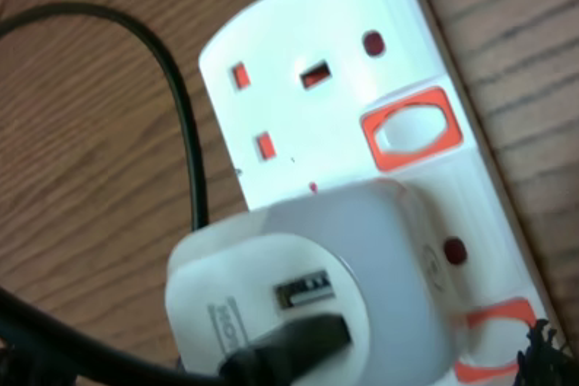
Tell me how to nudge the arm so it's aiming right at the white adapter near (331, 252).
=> Right: 0.8 cm, up: 2.3 cm.
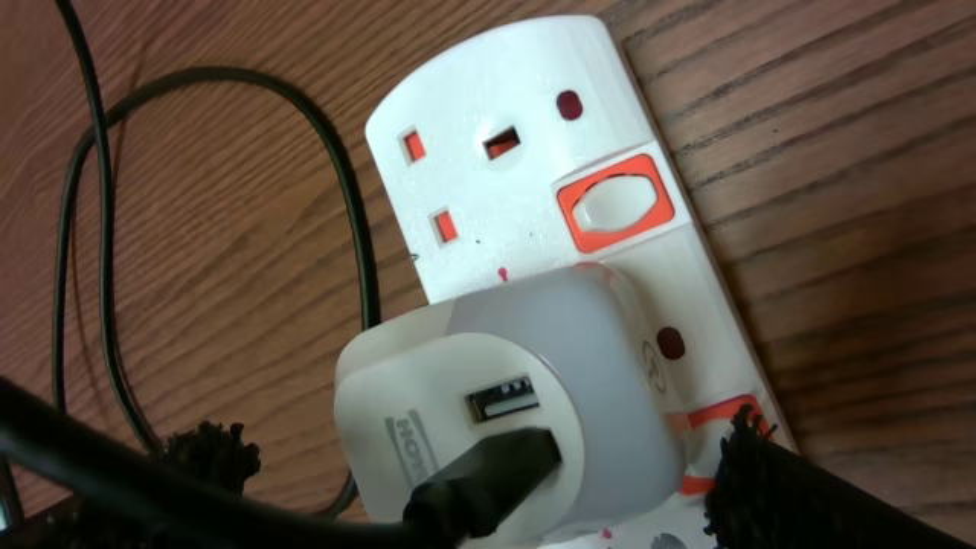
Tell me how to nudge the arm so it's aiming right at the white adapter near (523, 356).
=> Right: 0.7 cm, up: 2.6 cm.
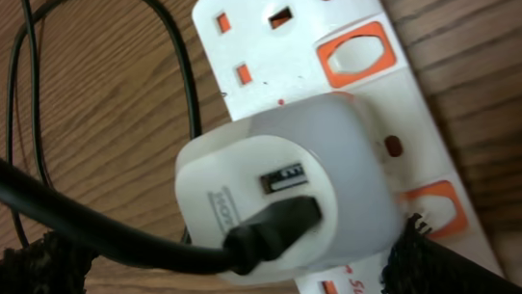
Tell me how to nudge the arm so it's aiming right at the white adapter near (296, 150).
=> Right: 1.3 cm, up: 3.4 cm.
